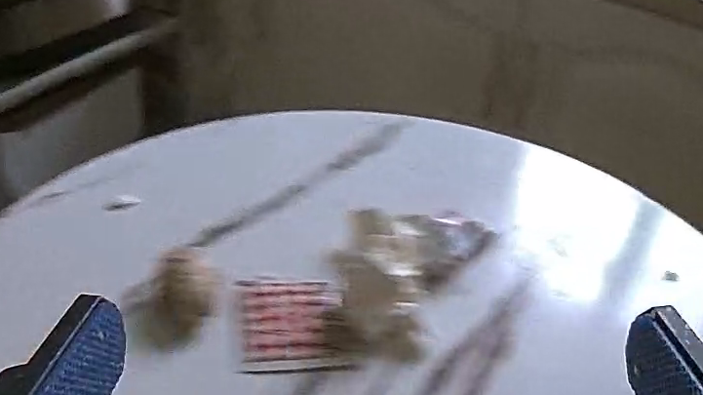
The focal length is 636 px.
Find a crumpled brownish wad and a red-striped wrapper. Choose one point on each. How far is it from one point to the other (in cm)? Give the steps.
Crumpled brownish wad: pixel (180, 299), depth ≈ 34.4 cm
Red-striped wrapper: pixel (284, 323), depth ≈ 34.5 cm
Difference in the image plane ≈ 6.2 cm
Depth difference = 34.5 - 34.4 = 0.1 cm
Total distance = sqrt(difference in the image plane^2 + depth difference^2) = sqrt(6.2^2 + 0.1^2) = 6.2 cm
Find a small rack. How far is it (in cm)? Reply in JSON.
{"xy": [77, 67], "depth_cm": 93.2}
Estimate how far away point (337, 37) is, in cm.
103.3
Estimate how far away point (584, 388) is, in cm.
31.4
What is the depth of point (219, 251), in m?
0.392
